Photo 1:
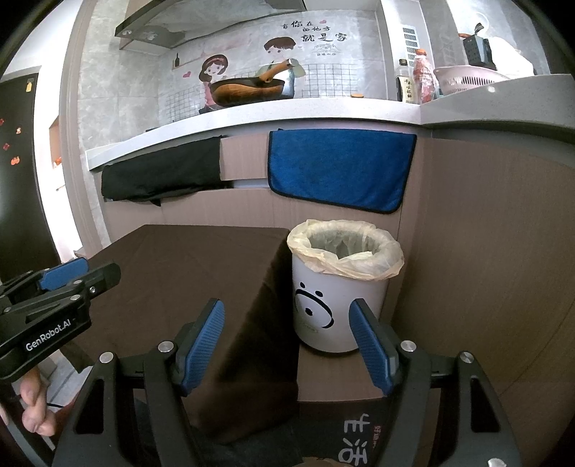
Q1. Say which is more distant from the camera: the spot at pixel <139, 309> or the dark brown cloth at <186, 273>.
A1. the dark brown cloth at <186, 273>

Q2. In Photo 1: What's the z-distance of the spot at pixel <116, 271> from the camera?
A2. 13.6 cm

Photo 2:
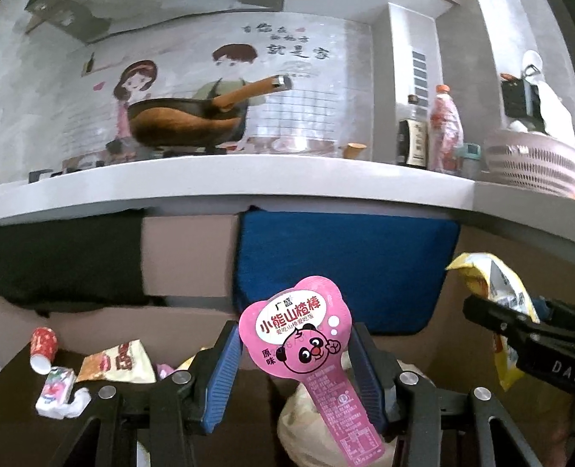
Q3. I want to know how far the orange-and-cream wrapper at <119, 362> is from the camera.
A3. 34.9 cm

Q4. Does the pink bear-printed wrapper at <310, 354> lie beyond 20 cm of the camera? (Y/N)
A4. N

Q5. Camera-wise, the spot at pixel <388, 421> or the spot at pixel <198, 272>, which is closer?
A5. the spot at pixel <388, 421>

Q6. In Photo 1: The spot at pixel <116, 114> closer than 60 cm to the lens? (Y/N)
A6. N

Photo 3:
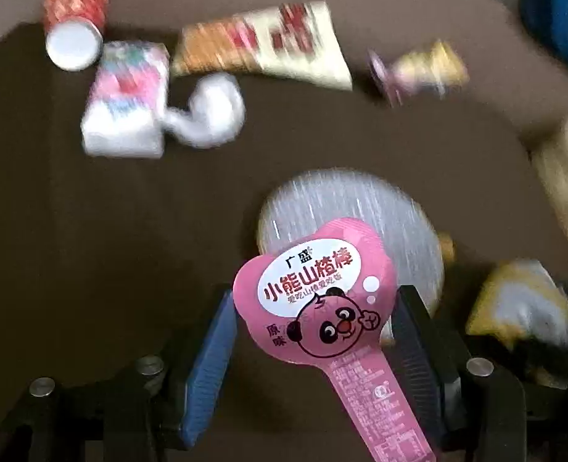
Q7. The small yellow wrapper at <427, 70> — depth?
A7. 33.0 cm

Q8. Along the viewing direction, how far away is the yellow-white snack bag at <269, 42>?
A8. 31.1 cm

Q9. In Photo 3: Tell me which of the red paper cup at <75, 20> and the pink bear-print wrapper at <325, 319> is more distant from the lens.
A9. the red paper cup

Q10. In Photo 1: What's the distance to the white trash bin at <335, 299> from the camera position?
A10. 42.2 cm

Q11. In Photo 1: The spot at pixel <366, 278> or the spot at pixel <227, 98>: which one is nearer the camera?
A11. the spot at pixel <366, 278>

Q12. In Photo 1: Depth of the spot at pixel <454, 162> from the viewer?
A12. 31.3 cm

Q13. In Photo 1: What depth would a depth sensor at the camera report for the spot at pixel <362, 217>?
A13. 57.4 cm

